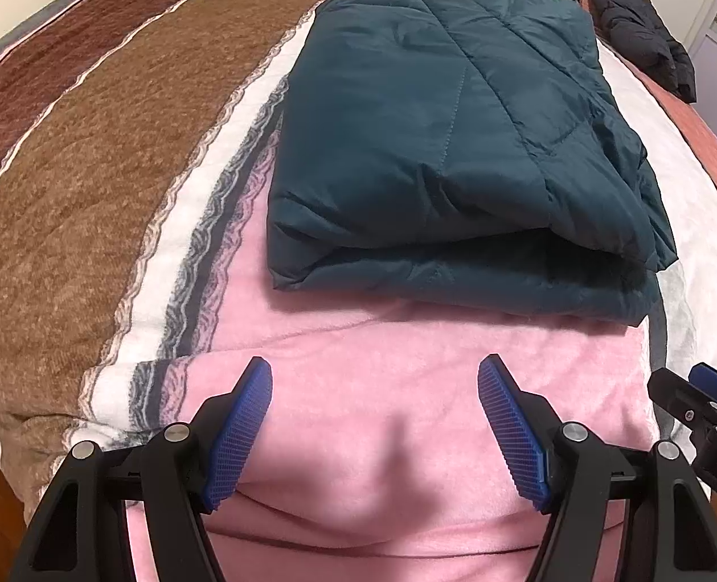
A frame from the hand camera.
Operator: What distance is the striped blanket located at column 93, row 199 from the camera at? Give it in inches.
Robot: Close to 7.9 in.
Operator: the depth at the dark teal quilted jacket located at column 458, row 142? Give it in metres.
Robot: The camera is 0.130 m from the dark teal quilted jacket located at column 458, row 142.
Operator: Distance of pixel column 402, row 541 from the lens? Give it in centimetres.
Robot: Its depth is about 15.6 cm.
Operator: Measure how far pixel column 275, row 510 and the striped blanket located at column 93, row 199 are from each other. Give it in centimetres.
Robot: Approximately 23.9 cm.
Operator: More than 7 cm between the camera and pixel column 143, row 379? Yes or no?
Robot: yes
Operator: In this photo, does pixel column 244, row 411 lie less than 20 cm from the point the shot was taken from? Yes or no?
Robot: yes
